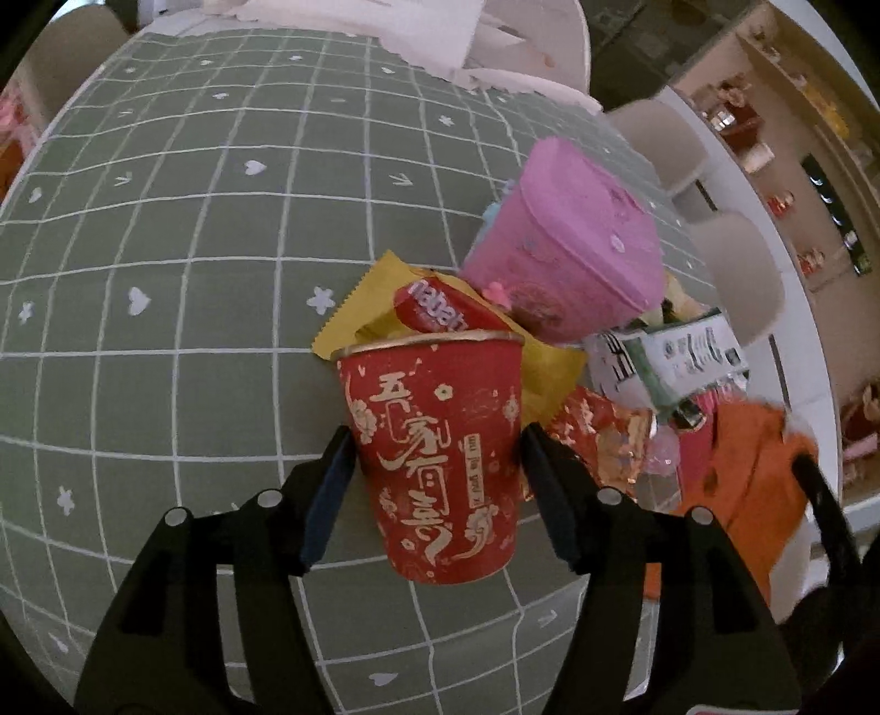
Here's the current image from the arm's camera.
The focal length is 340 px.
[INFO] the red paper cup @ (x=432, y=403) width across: 50 mm
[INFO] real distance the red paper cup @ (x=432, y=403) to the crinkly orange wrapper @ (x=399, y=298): 77 mm
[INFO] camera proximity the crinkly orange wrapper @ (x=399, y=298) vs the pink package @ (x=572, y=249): the pink package
